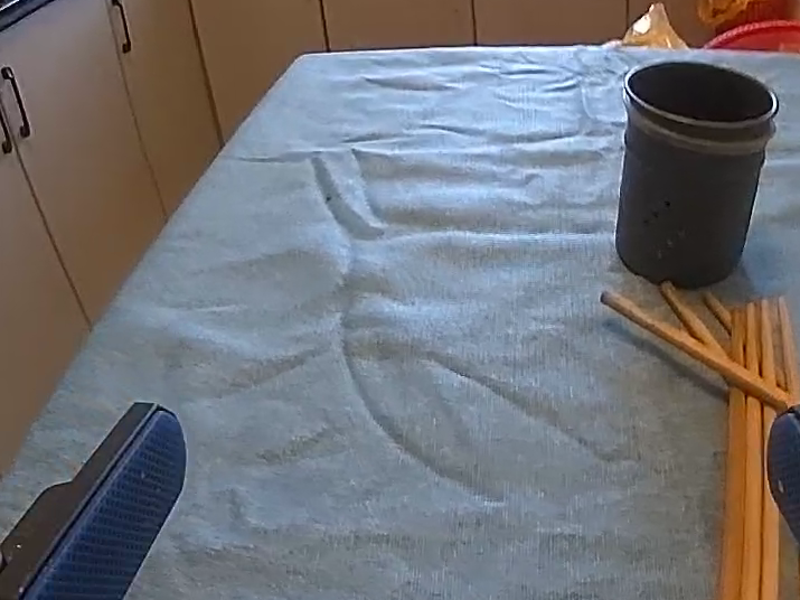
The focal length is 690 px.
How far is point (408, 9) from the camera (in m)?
1.59
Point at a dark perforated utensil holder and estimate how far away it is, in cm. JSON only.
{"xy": [697, 123], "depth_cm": 30.7}
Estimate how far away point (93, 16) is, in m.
1.18
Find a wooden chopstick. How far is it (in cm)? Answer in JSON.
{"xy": [636, 315], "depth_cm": 33.1}
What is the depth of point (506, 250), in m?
0.40
